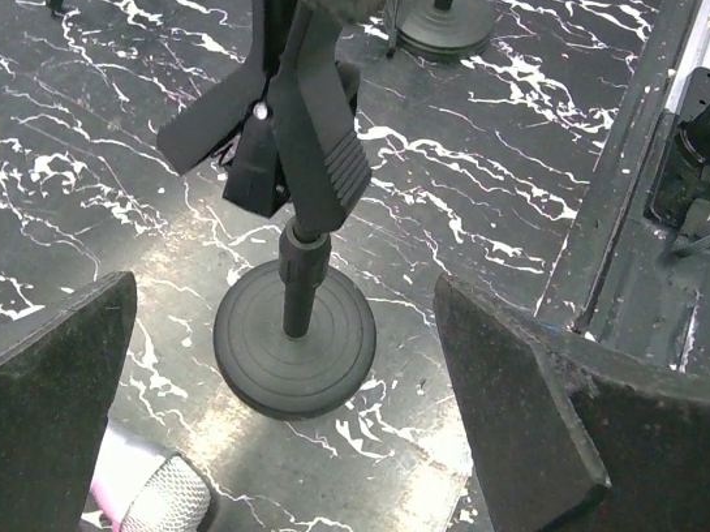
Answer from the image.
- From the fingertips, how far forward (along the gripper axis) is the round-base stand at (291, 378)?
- around 50 mm
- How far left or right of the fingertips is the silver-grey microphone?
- left: 73 mm
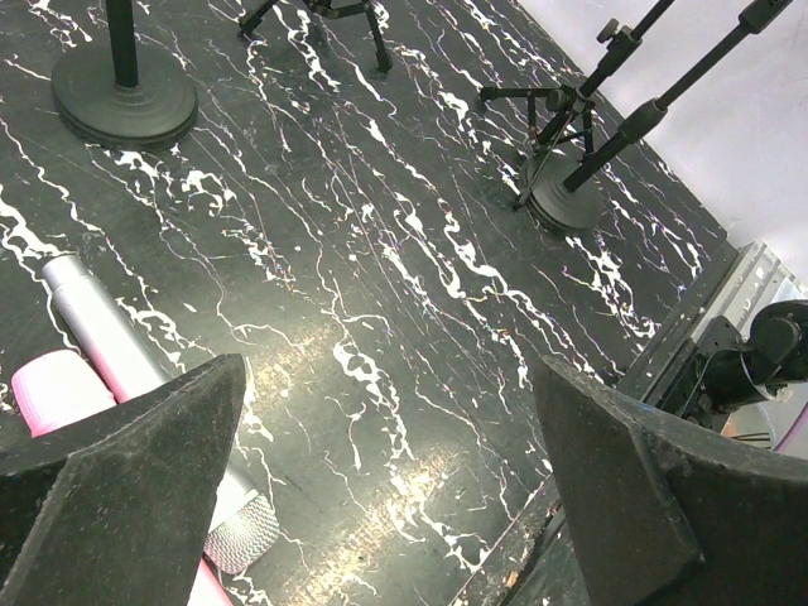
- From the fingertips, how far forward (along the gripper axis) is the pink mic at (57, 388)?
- around 64 mm
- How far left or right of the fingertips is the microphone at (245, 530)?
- left: 85 mm
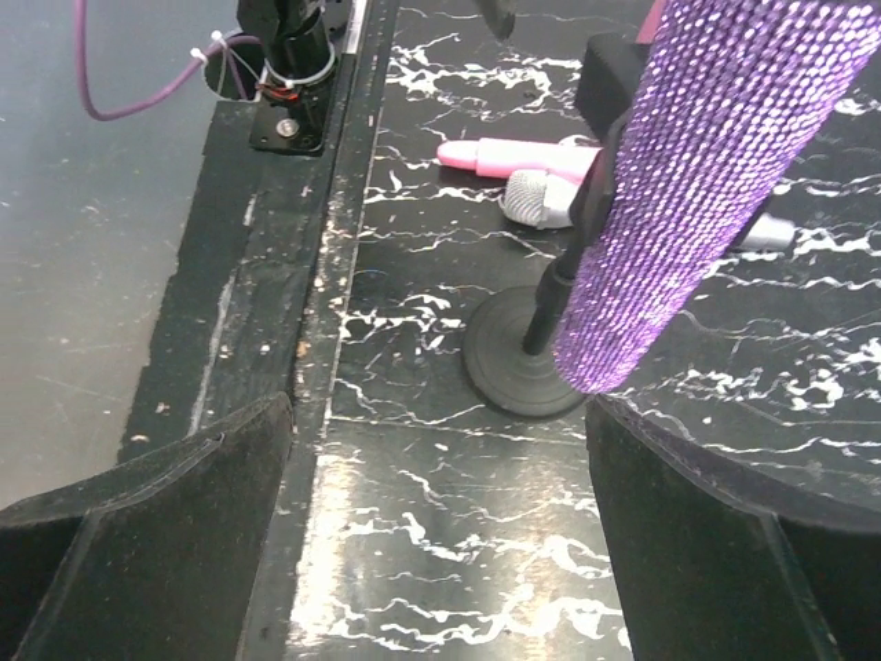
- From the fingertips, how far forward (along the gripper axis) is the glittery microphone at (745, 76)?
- around 24 mm
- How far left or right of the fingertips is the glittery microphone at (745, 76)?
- right: 60 mm
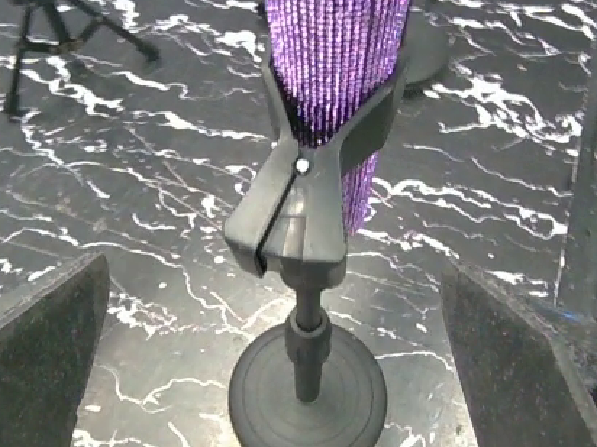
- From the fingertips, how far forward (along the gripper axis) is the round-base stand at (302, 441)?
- around 34 mm
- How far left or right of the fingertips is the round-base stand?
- right: 16 mm
